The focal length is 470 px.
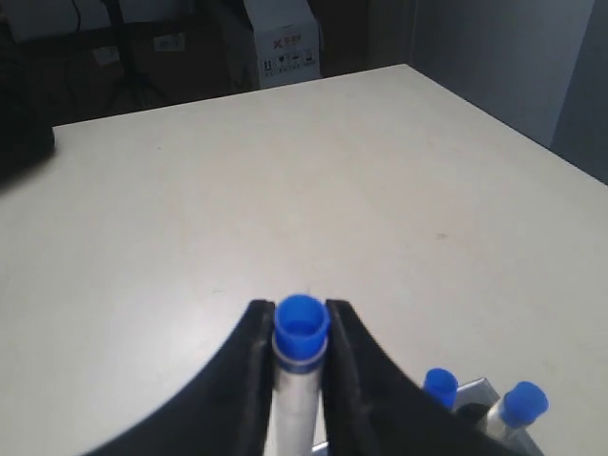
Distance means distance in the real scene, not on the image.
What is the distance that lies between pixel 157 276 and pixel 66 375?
102mm

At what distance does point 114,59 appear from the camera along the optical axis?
61.05 inches

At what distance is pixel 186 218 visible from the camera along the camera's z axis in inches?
18.41

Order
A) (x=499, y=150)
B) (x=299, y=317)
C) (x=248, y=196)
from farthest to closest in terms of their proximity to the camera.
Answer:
(x=499, y=150)
(x=248, y=196)
(x=299, y=317)

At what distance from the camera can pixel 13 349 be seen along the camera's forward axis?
34.9 cm

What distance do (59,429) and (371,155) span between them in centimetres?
40.3

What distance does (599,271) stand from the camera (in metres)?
0.39

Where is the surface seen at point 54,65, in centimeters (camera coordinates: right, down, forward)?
(-78.8, -51.5, 147.9)

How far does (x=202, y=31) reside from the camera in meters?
1.65

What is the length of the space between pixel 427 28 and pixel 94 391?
1302mm

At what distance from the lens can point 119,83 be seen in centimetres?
145.4

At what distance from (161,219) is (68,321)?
134 millimetres

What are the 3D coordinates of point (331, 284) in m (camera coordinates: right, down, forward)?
(0.023, 0.046, 0.387)

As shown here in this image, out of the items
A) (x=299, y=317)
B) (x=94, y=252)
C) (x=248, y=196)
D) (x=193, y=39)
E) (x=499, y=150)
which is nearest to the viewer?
(x=299, y=317)

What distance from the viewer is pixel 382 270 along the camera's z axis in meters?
0.40

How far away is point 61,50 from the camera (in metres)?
1.47

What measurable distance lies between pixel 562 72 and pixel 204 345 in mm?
866

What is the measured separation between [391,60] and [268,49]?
0.43m

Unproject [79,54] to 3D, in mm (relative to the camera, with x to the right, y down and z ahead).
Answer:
(-720, -557, 1500)

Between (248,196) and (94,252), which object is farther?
(248,196)

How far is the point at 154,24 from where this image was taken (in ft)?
5.14

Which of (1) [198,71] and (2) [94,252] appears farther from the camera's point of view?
(1) [198,71]

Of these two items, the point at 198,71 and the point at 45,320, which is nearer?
the point at 45,320
